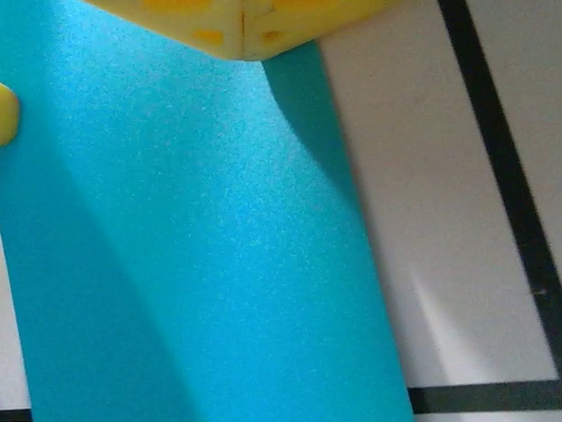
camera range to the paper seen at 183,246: 99 millimeters
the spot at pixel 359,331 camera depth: 78 millimeters
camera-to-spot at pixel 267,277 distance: 88 millimeters
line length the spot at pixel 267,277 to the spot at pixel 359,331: 21 millimeters
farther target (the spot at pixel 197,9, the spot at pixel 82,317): the spot at pixel 82,317
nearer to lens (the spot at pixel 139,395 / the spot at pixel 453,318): the spot at pixel 453,318
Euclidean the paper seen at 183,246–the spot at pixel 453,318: 57 millimeters
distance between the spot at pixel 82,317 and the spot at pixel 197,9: 85 millimeters
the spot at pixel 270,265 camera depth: 88 millimeters
